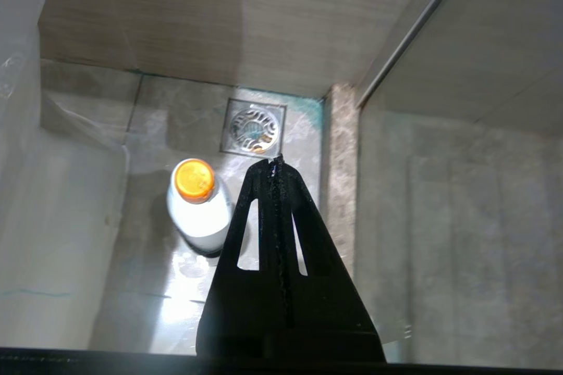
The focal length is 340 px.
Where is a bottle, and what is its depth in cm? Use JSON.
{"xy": [198, 205], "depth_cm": 27.6}
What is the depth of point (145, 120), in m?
0.57
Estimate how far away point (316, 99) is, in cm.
59.9
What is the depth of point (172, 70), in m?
0.58
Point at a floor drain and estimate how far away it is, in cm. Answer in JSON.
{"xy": [254, 127], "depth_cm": 57.9}
